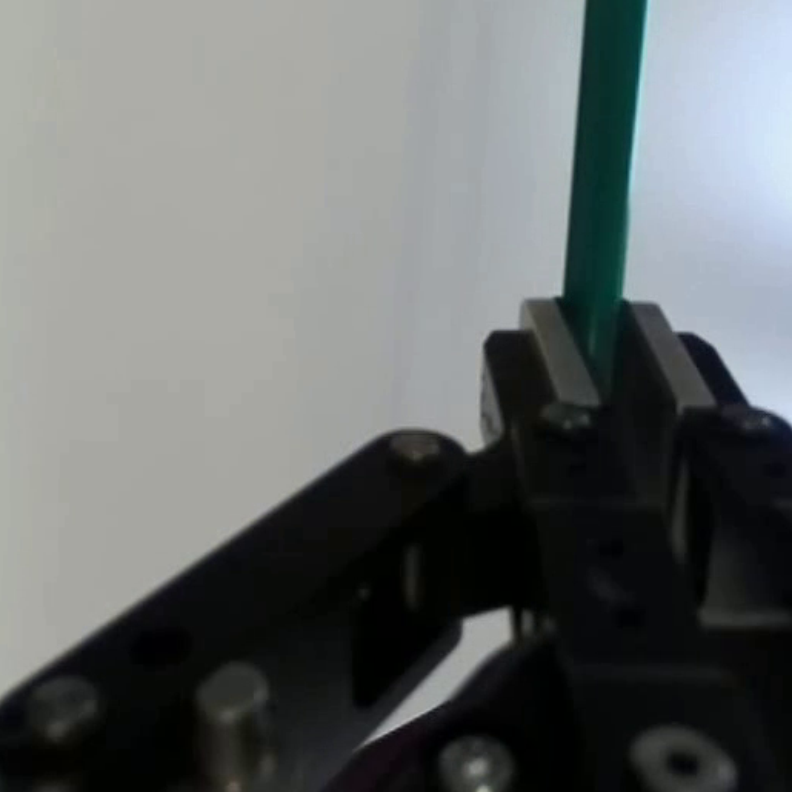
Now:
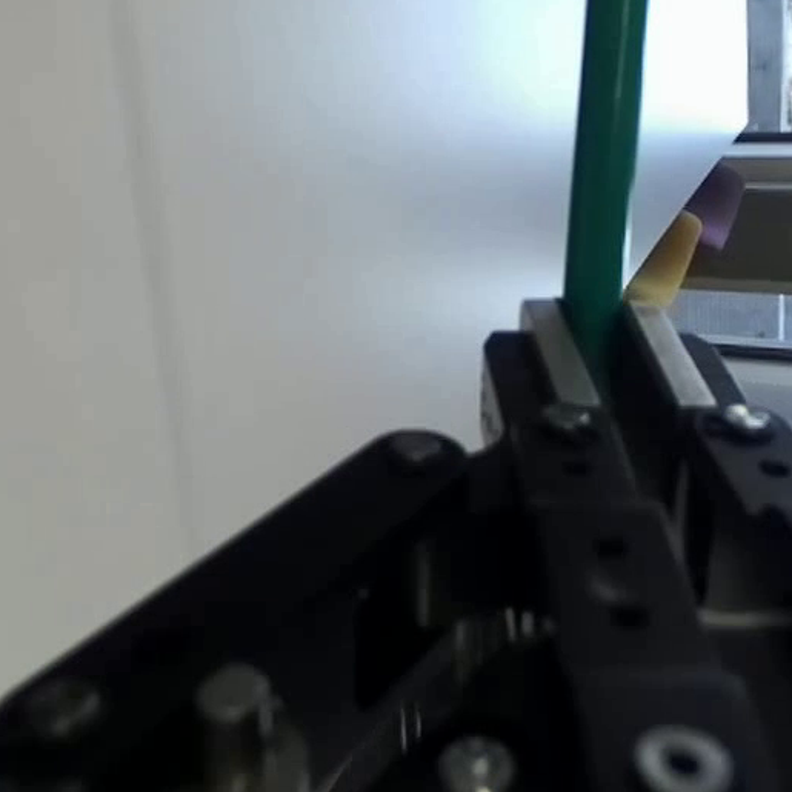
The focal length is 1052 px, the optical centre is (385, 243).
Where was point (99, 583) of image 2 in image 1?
[184, 504]
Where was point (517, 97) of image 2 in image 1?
out of view
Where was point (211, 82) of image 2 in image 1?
out of view
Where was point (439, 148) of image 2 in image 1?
[761, 165]
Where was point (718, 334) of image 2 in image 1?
out of view
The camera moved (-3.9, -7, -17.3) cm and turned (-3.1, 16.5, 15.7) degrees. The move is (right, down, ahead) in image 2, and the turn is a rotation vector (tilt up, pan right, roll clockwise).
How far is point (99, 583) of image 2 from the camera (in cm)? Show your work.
In image 1: (184, 504)
Lens distortion: small
With the camera's turn undone = (184, 504) rotated by (3.1, -16.5, -15.7) degrees = (-68, 557)
Disparity in x = -68 − 99 = -167 px
Pixels from centre = -68 − 385 = -453 px
Depth = (focal length × move right − pixels from centre × move ahead) ÷ disparity = (1052 × (-3.9) − (-453) × (-17.3)) ÷ (-167) = (-4102.8 − 7836.9) ÷ (-167) = -11939.7 ÷ (-167) = 71.5 cm
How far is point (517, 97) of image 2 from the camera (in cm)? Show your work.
In image 1: out of view, so can't triangulate
Depth by eye ≈ 139.0 cm
